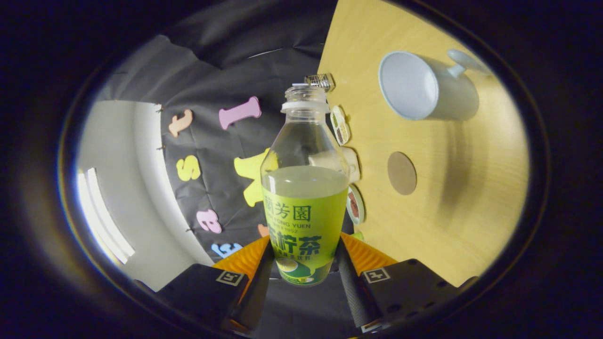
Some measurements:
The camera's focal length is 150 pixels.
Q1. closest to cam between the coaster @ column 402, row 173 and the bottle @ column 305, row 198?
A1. the bottle

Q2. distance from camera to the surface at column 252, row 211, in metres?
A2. around 0.959 m

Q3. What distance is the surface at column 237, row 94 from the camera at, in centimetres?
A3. around 80.0 cm

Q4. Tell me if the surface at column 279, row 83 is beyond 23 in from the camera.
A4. yes

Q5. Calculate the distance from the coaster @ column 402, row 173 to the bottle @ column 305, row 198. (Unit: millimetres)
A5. around 307 mm

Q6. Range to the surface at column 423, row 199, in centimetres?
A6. around 22.4 cm

